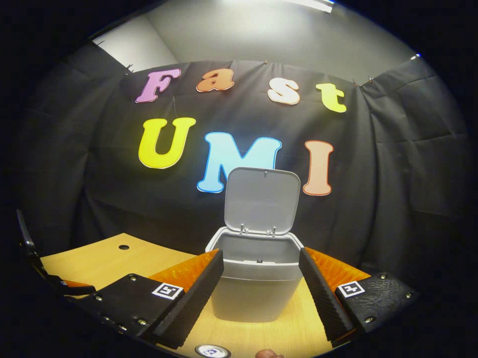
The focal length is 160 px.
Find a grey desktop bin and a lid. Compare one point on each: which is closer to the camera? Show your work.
Grey desktop bin: pixel (254, 291), depth: about 23.2 cm
Lid: pixel (263, 189), depth: about 40.7 cm
Comparison: 23.2 < 40.7
Closer to the camera: grey desktop bin
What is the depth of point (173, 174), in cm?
62.9
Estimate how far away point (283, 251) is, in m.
0.42
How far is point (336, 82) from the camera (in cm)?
81.5
